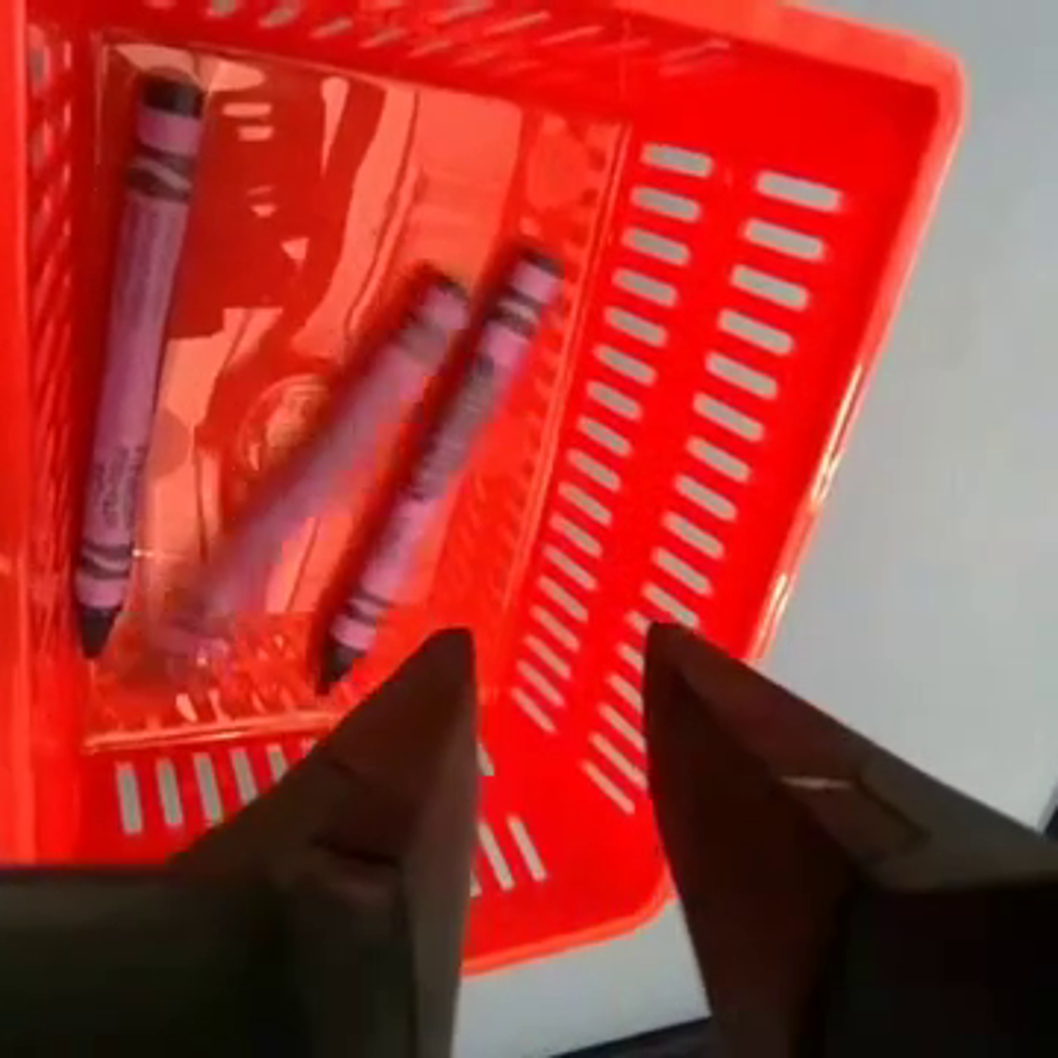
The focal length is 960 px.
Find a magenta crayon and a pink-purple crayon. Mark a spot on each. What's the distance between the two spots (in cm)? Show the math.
Magenta crayon: pixel (533, 283), depth ≈ 16.1 cm
Pink-purple crayon: pixel (160, 177), depth ≈ 12.9 cm
Offset in the image plane ≈ 5.3 cm
Depth offset = 16.1 − 12.9 = 3.2 cm
Straight-line distance = √(offset in the image plane² + depth offset²) = √(5.3² + 3.2²) = 6.2 cm
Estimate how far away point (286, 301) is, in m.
0.152
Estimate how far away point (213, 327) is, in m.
0.149
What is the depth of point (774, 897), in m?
0.073
